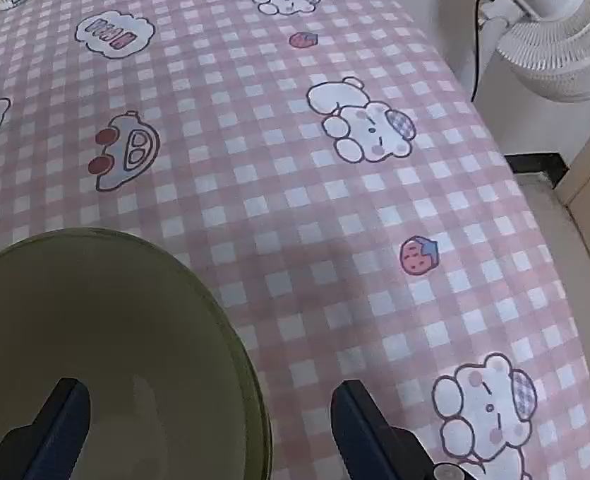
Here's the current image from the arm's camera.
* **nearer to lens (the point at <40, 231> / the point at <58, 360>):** point at <58, 360>
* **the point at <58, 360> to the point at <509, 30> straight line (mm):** 657
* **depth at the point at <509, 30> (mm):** 522
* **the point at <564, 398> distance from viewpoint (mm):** 200
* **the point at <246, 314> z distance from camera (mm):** 216
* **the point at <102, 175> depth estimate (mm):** 256
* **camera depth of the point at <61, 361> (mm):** 125
